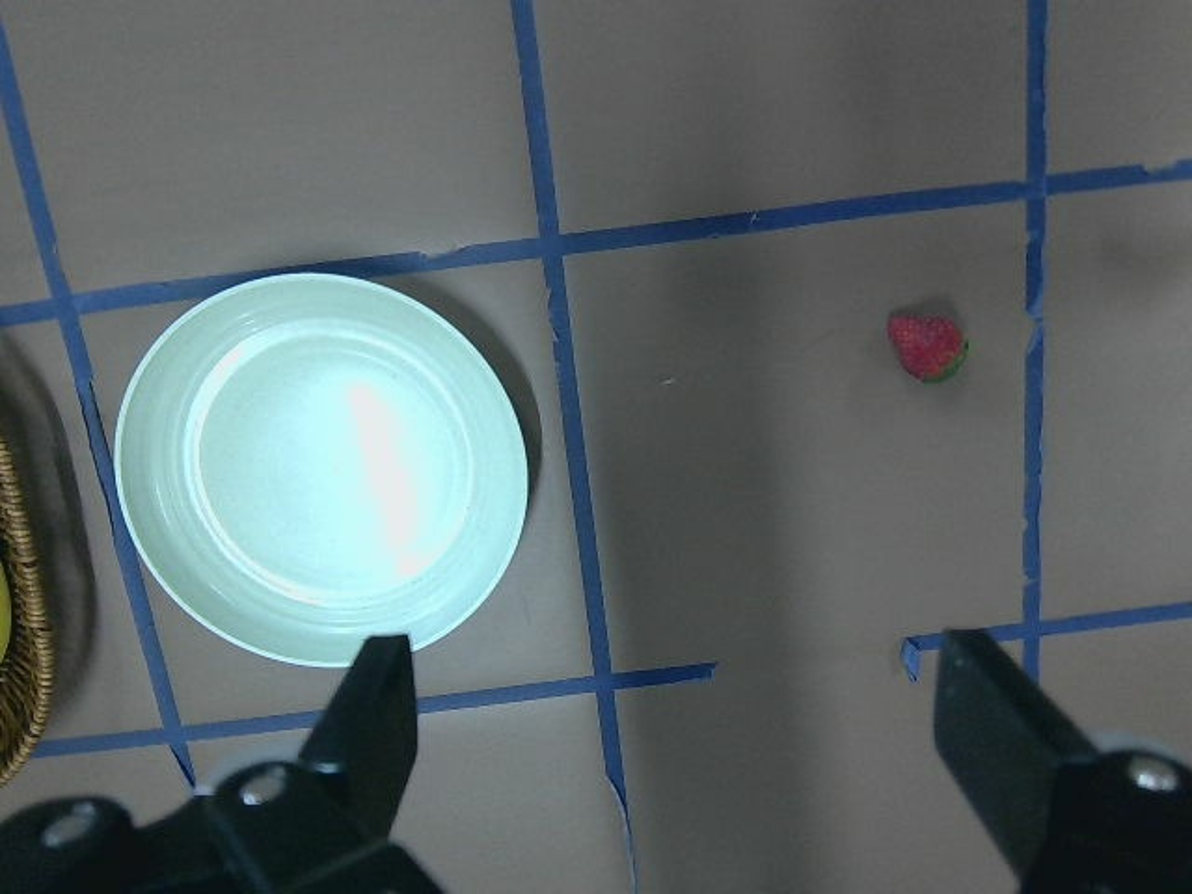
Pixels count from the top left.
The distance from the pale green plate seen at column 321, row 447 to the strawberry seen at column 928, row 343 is 30.2cm.
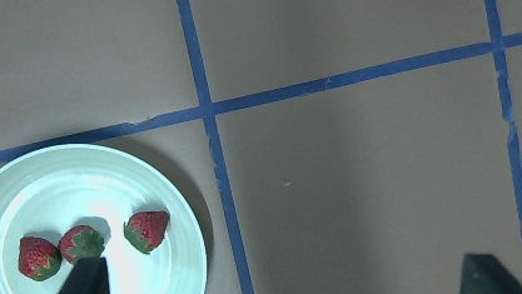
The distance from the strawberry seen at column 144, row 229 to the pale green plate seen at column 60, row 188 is 7.8cm.
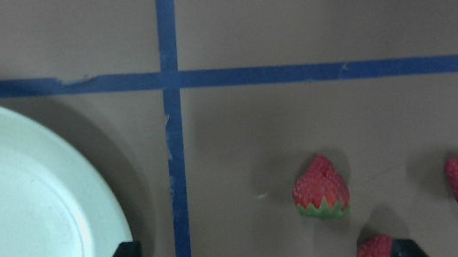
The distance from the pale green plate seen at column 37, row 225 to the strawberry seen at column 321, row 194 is 16.8cm.
